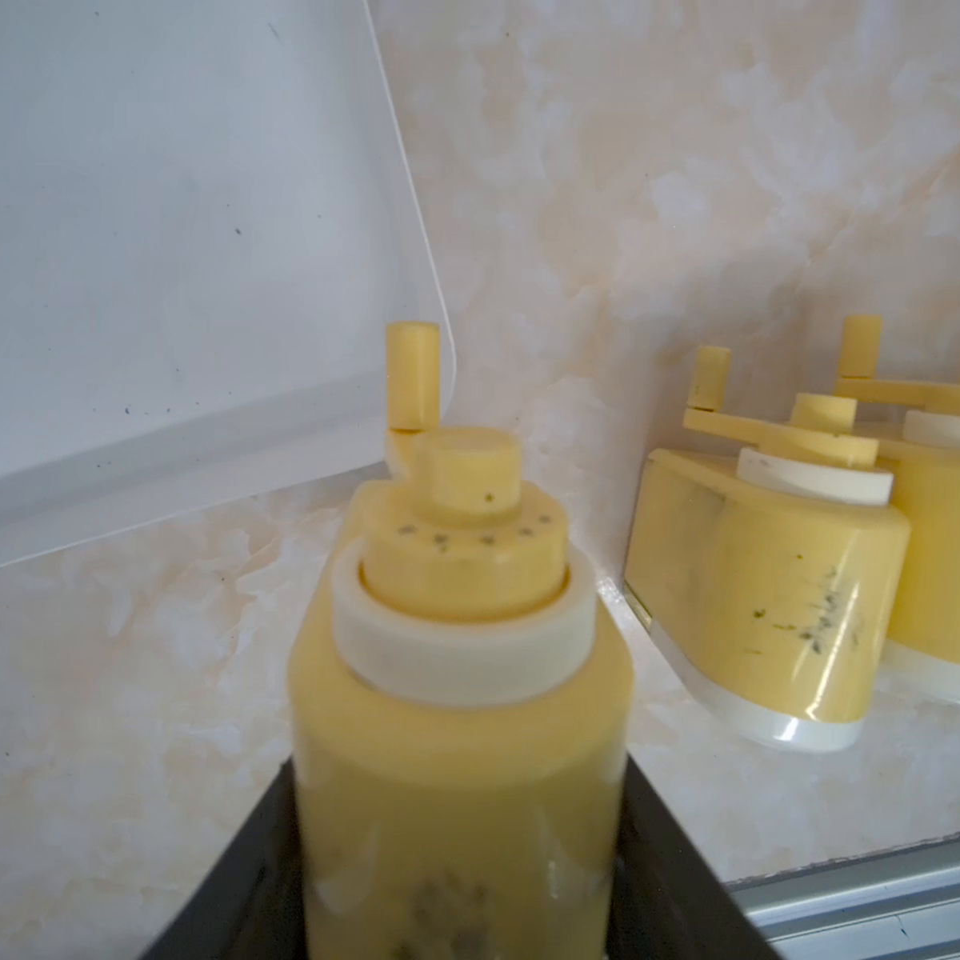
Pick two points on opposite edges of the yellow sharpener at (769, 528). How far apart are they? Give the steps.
True size: about 8.4 cm
Edges: (724, 722), (801, 395)
Size in pixels = sqrt((801 - 724)^2 + (722 - 395)^2) = 336 px
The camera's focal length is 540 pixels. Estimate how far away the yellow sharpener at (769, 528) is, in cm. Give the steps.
Depth = focal length * true size / size in pixels = 540 * 8.4 / 336 = 13.5 cm
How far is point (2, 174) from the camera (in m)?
0.185
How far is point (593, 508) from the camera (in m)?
0.213
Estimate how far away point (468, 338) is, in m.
0.200
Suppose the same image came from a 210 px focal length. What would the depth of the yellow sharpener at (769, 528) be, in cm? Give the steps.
Depth = focal length * true size / size in pixels = 210 * 8.4 / 336 = 5.2 cm
